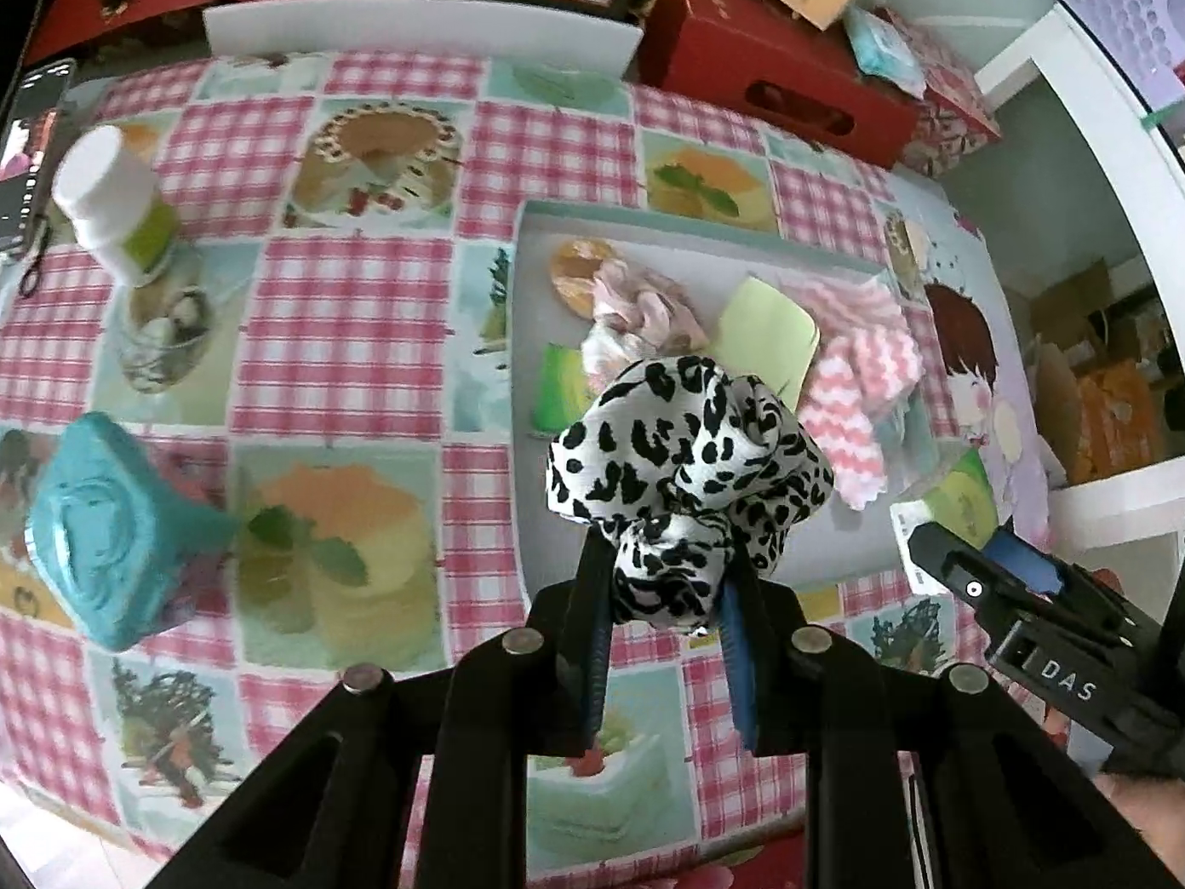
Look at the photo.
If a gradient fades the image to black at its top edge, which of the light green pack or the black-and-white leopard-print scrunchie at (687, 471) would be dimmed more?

the light green pack

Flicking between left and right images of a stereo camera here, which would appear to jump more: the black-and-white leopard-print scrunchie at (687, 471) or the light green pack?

the black-and-white leopard-print scrunchie

